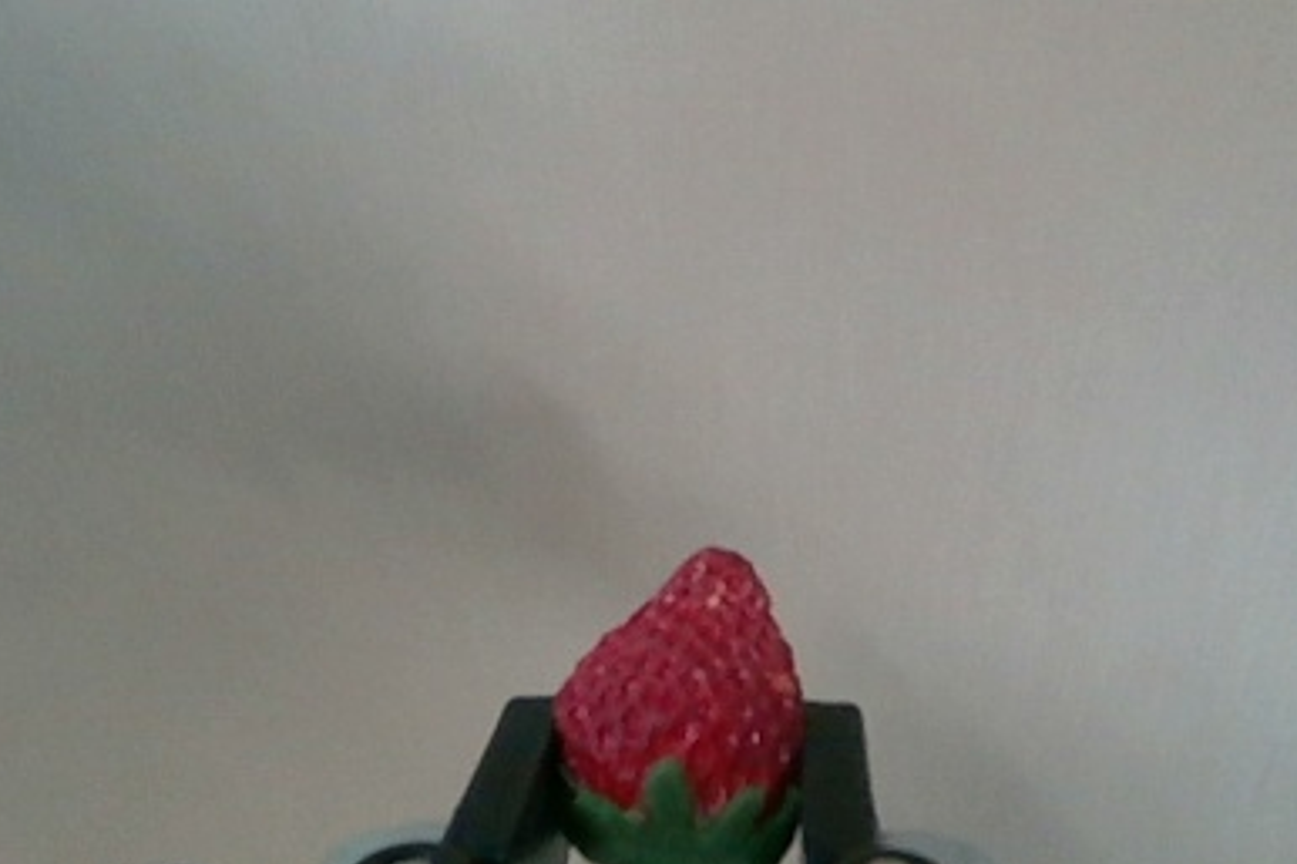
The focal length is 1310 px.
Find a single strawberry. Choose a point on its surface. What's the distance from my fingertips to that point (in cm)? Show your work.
Where the fingertips would meet: at (681, 826), depth ≈ 16.4 cm
Single strawberry: at (680, 717), depth ≈ 14.0 cm
Forward = object depth - fingertip depth = 14.0 - 16.4 = -2.4 cm
Right of the fingertips ≈ 0.1 cm
Down from the fingertips ≈ -2.1 cm
Total distance = sqrt(forward^2 + right^2 + down^2) = sqrt((-2.4)^2 + 0.1^2 + (-2.1)^2) = 3.2 cm
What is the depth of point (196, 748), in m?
0.247
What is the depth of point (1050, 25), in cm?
24.7
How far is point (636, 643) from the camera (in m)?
0.151
